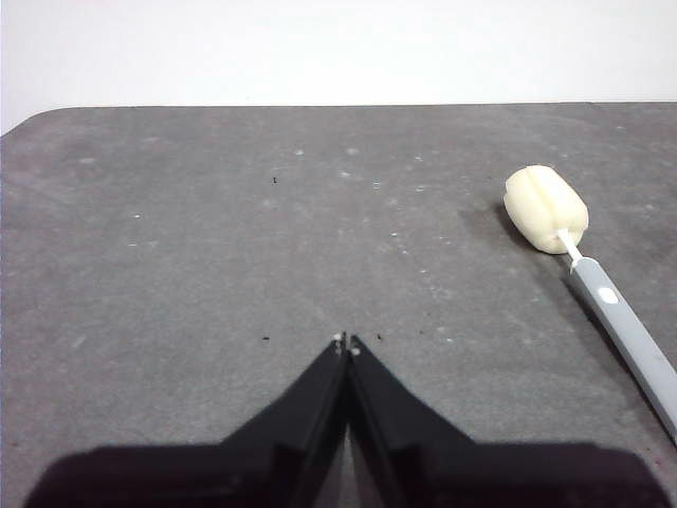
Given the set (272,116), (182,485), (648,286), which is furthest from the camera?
(272,116)

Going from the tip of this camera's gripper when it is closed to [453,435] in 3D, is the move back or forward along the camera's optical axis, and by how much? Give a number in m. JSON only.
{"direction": "back", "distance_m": 0.041}

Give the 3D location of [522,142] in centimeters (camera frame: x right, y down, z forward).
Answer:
(22.5, -14.4, 61.8)

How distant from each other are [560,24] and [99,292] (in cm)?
70.9

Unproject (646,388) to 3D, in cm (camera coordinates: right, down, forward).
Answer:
(16.7, 7.5, 26.8)

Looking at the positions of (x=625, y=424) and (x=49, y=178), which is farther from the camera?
(x=49, y=178)

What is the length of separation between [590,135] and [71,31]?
0.707m

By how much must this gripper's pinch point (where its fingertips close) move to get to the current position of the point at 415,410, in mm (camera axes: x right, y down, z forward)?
(12, -1, -34)

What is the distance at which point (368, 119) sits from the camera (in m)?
0.684

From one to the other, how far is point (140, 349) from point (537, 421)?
23.1cm

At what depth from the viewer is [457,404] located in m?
0.263

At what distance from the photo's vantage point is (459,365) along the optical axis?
28.7 cm

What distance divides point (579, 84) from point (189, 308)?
2.318 ft

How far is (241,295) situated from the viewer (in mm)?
339

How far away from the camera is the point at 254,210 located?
44.8cm

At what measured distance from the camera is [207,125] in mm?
642

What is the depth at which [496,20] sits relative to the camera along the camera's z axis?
0.694m

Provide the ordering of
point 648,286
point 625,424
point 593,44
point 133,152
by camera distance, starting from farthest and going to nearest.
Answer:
point 593,44 → point 133,152 → point 648,286 → point 625,424

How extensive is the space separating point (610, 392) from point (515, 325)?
0.220 feet

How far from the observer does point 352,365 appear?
110mm

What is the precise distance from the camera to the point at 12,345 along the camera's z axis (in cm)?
29.3

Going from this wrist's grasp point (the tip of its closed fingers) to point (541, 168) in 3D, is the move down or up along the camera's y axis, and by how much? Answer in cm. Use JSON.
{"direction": "up", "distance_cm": 10.4}

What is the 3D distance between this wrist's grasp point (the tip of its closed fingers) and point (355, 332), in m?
0.188

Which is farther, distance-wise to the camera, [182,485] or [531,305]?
[531,305]

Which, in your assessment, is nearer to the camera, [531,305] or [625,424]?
[625,424]

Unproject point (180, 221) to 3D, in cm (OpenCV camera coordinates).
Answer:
(-14.7, -2.9, 42.5)

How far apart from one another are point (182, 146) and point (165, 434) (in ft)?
1.356
